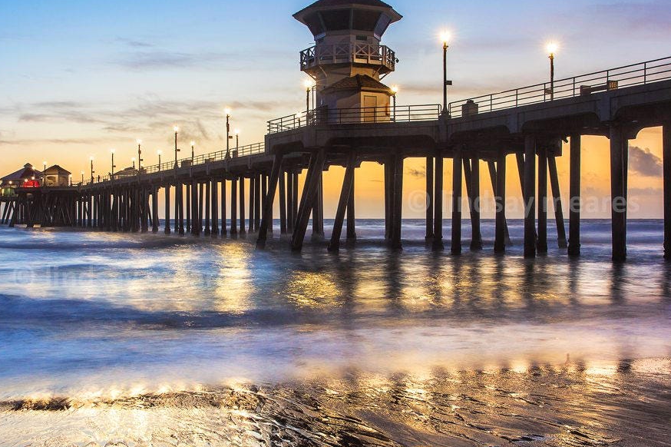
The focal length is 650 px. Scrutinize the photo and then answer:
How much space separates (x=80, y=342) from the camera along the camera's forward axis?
10477 millimetres

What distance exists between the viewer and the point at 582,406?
6.26m

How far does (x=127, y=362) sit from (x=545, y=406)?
544cm

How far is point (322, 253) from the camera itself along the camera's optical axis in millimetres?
34358

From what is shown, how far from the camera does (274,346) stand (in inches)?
395

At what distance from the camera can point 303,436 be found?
530 cm

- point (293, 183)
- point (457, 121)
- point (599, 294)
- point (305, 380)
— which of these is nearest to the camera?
point (305, 380)

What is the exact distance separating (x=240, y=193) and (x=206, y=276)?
45.2 metres

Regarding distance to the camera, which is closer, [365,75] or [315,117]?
[315,117]

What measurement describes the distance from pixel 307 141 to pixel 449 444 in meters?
27.4

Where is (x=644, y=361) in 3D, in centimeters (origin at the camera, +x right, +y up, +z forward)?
(397, -178, 862)

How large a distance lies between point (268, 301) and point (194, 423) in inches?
413

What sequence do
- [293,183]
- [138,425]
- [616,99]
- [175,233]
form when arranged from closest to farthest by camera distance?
1. [138,425]
2. [616,99]
3. [293,183]
4. [175,233]

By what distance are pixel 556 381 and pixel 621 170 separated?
1919 centimetres

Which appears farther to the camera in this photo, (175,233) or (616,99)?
(175,233)

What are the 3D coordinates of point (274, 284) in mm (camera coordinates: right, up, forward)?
(-1891, -1885, 20043)

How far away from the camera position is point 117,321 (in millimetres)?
13053

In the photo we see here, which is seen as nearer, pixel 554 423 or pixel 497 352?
pixel 554 423

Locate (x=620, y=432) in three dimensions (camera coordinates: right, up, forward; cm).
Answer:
(229, -169, 536)

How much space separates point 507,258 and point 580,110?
8.24 metres

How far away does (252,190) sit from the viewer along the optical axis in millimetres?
56745

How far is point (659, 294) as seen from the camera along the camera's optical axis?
1711 cm

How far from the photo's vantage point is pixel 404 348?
9.86 m
